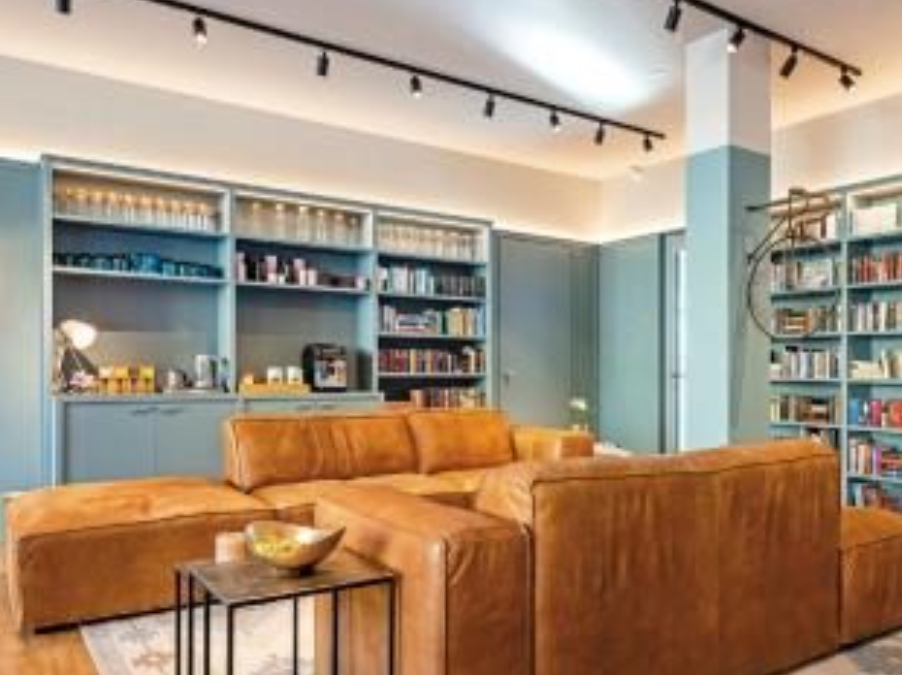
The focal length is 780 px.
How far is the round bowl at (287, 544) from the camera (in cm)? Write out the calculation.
Opposite edges: (243, 533), (339, 543)
Physical size ≈ 24.3 cm
Size in the image = √((339 - 243)² + (543 - 533)²) = 97 px
Distance from the camera = focal length × physical size / size in the image = 780 × 24.3 / 97 = 195.4 cm
